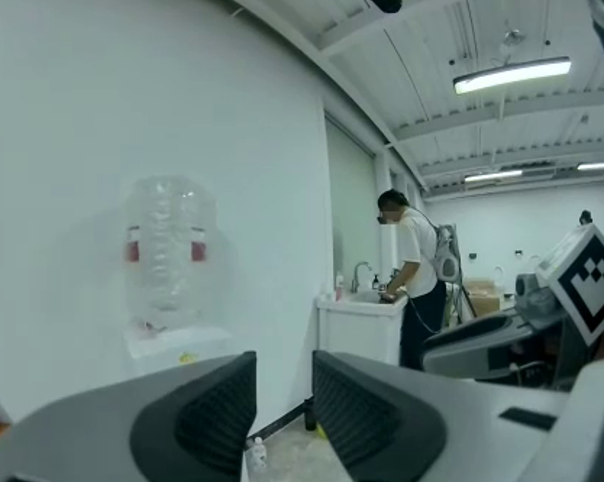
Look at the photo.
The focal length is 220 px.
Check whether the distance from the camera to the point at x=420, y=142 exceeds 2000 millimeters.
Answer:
Yes
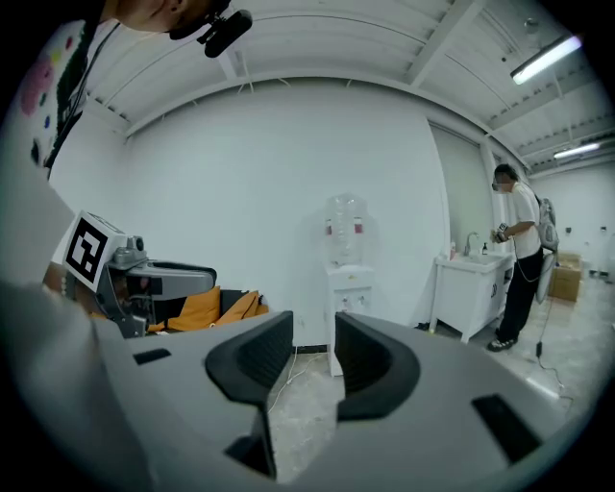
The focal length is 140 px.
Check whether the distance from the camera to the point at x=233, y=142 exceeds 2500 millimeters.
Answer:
No
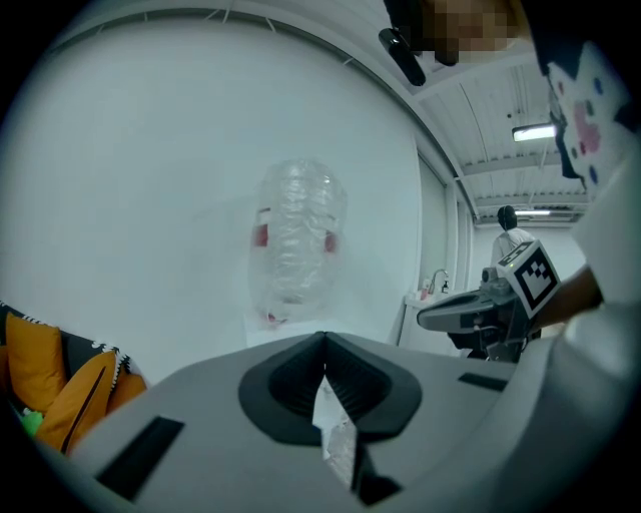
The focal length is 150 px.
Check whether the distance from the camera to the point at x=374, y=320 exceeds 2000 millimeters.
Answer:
No
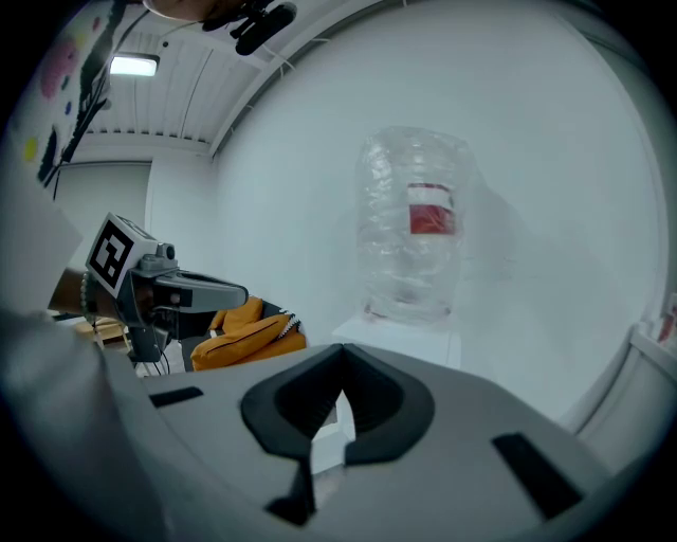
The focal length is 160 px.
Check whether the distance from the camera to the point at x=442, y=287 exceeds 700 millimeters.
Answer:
No
